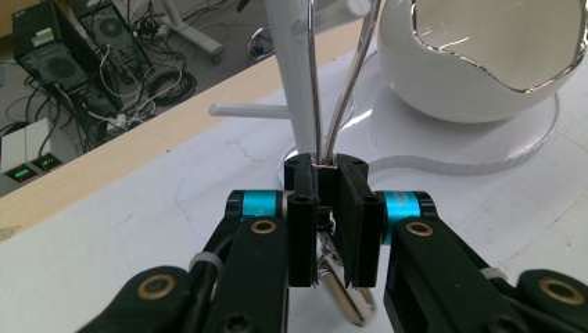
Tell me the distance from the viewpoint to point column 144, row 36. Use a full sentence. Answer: The range from the camera to point column 144, row 36 is 1.593 meters.
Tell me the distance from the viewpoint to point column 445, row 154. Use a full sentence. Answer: The range from the camera to point column 445, row 154 is 0.231 meters.
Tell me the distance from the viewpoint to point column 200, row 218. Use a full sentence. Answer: The range from the camera to point column 200, row 218 is 0.240 meters.
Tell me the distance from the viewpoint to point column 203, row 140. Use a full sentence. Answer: The range from the camera to point column 203, row 140 is 0.289 meters.
